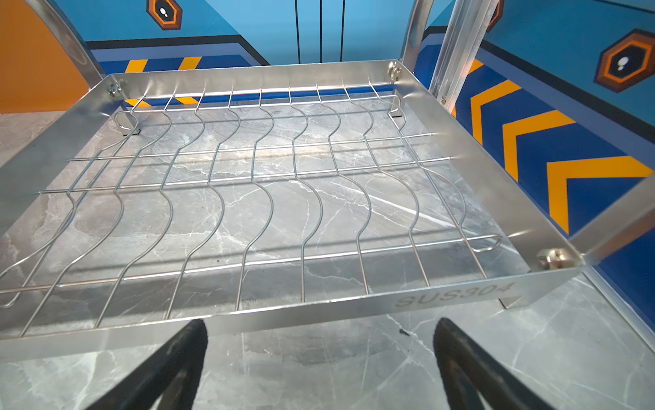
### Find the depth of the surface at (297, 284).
That's 0.184 m.

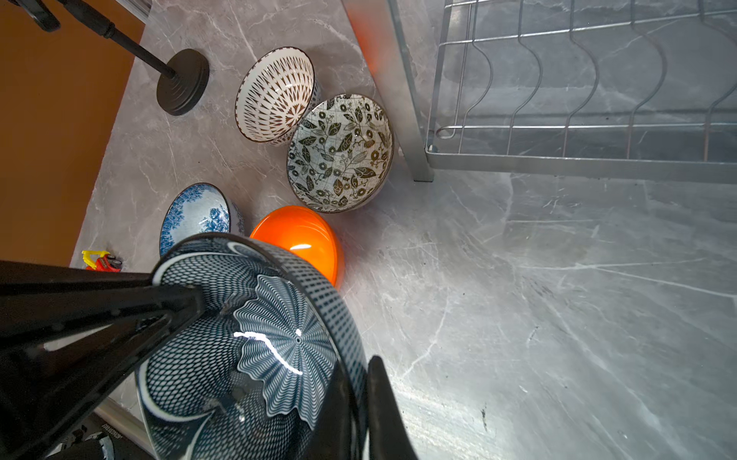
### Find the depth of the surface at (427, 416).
That's 0.235 m.

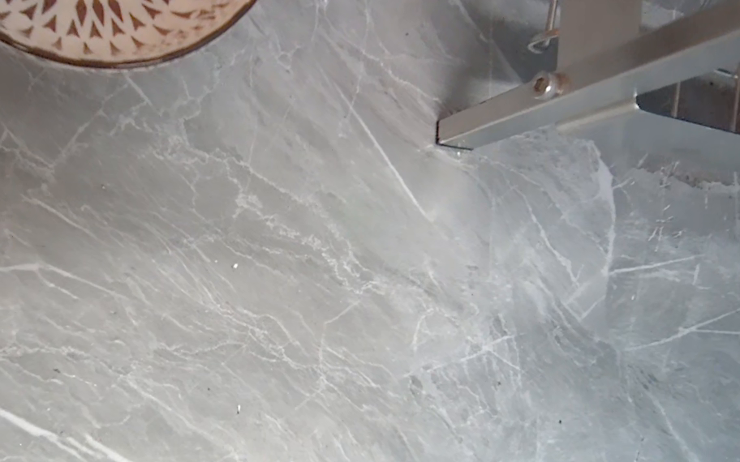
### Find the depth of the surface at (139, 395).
That's 0.180 m.

